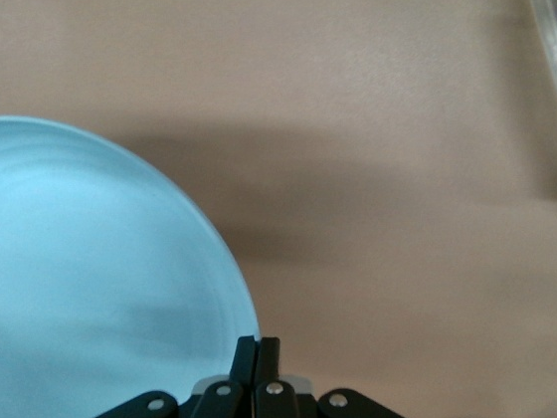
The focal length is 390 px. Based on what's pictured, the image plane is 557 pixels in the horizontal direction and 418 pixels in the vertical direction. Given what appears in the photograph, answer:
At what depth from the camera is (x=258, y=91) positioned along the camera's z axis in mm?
309

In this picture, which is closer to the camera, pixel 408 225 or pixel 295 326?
pixel 408 225

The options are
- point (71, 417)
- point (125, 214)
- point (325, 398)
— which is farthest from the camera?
point (71, 417)

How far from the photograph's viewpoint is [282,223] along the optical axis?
33.4cm

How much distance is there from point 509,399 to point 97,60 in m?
0.481

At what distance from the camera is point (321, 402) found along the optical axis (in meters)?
0.109

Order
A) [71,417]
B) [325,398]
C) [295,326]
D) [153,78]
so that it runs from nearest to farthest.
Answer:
[325,398] < [71,417] < [153,78] < [295,326]

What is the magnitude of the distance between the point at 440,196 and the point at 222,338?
0.224 meters

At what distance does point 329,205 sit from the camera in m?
0.327

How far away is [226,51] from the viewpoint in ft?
0.994

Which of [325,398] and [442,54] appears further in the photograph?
[442,54]

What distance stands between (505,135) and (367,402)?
273mm

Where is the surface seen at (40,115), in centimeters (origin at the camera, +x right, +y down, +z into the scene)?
(-20.2, -7.9, 32.9)

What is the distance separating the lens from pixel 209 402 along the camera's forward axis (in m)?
0.110

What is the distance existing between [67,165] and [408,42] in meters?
0.251

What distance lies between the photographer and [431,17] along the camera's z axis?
285 mm

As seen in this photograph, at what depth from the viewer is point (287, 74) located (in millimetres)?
304

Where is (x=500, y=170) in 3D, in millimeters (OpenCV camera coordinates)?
(181, -31, 308)

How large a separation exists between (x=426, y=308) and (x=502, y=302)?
67 mm

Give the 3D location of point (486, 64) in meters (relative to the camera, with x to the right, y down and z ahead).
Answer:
(0.158, -0.110, 0.289)

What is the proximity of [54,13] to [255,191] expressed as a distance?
8.33 inches

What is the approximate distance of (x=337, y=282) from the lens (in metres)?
0.344

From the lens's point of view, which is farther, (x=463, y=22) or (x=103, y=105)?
(x=103, y=105)
